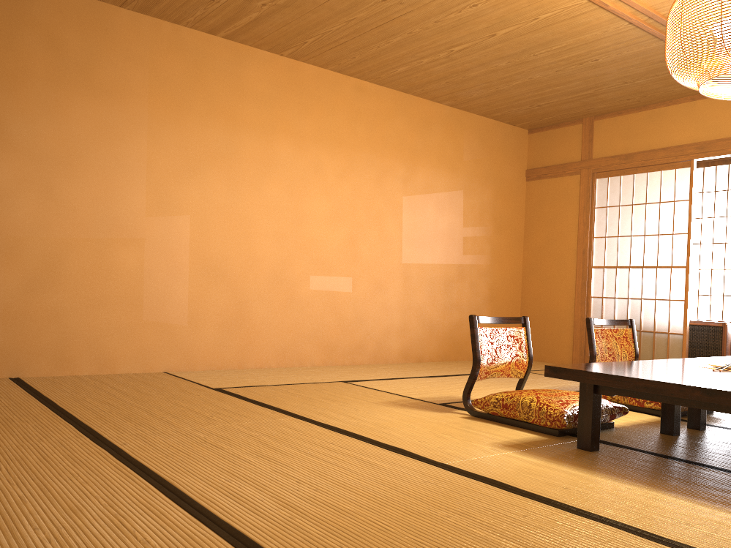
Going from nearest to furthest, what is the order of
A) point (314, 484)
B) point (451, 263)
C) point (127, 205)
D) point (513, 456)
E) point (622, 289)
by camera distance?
point (314, 484) → point (513, 456) → point (127, 205) → point (451, 263) → point (622, 289)

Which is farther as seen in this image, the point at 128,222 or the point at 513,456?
the point at 128,222

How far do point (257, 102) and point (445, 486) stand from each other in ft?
12.3

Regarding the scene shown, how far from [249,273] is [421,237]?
72.4 inches

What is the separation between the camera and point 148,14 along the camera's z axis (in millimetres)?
4552

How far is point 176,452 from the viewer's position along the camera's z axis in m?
2.45

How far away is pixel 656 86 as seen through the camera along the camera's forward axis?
553 cm

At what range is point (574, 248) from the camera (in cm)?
657

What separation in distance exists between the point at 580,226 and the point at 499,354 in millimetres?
3343

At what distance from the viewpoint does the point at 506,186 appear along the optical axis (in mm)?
6912

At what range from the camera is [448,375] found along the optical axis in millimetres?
5241

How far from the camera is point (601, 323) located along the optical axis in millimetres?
4314

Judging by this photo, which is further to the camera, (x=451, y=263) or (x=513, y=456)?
(x=451, y=263)

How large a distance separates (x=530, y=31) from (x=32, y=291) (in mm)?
3736

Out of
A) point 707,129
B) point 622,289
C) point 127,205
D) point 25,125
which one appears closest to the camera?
point 25,125

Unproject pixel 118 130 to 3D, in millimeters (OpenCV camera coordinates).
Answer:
(-1683, -978, 4445)

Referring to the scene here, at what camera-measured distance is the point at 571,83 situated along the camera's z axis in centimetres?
556

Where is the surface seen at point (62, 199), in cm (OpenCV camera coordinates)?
(-197, -48, 423)

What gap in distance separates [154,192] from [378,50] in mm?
1996

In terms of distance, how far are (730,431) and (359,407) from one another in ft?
6.44

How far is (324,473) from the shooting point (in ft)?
7.37

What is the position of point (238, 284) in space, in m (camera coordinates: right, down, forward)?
(-0.98, 0.08, 5.00)

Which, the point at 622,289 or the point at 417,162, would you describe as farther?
the point at 622,289
